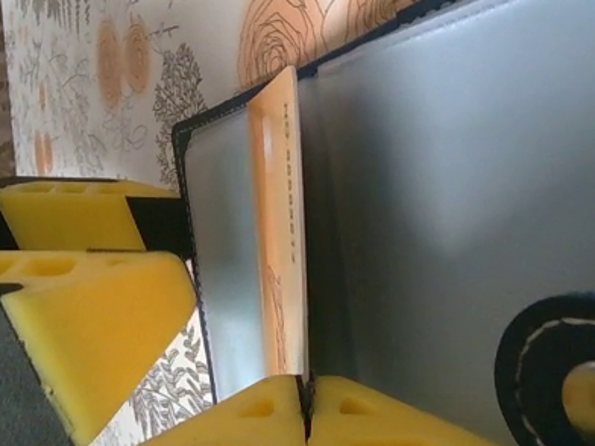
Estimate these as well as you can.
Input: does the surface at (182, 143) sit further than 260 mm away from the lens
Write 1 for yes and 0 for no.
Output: 0
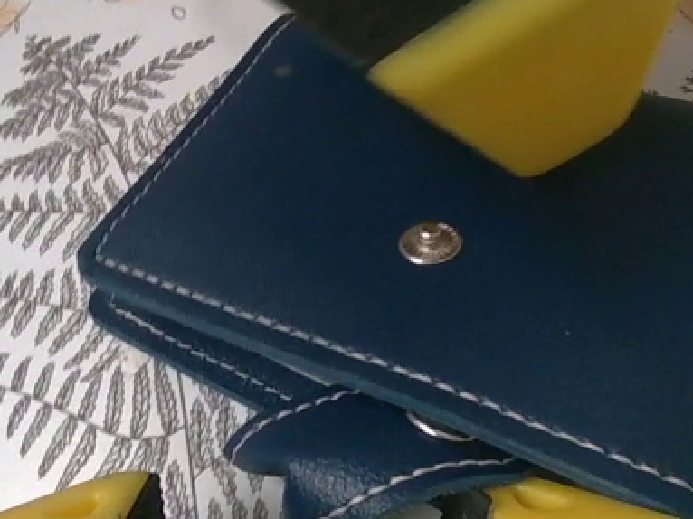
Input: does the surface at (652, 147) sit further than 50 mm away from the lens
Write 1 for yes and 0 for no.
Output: 1
